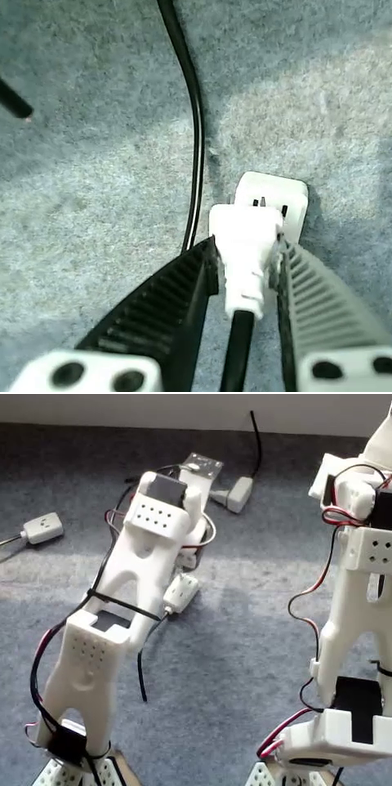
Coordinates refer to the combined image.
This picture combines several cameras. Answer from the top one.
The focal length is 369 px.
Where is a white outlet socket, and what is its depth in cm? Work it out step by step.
Position in the image: (274, 193)
Edge pixels: (236, 196), (305, 213)
Apparent size = √((305 - 236)² + (213 - 196)²) = 71 px
Real size ≈ 3.1 cm
Depth = focal length · real size / apparent size = 369 · 3.1 / 71 = 16.1 cm
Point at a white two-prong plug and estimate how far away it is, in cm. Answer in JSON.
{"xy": [241, 254], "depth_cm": 12.5}
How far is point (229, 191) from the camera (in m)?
0.169
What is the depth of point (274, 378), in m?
0.211
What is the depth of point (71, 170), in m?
0.167
